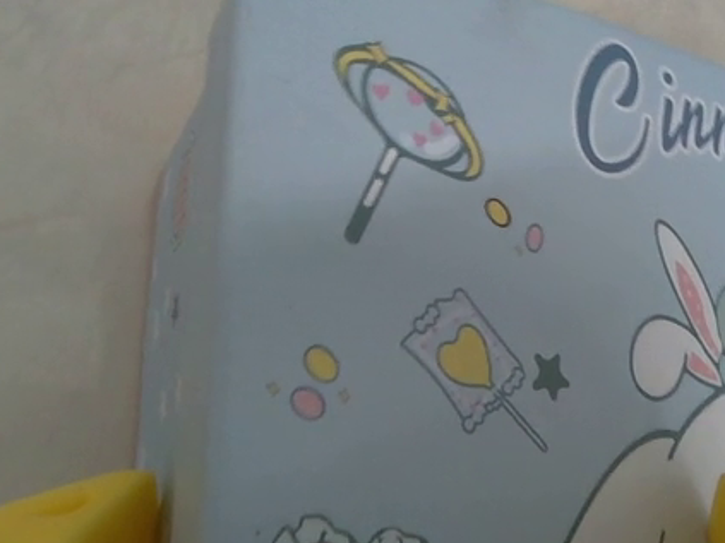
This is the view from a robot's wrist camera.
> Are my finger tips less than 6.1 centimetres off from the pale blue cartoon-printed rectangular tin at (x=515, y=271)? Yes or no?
yes
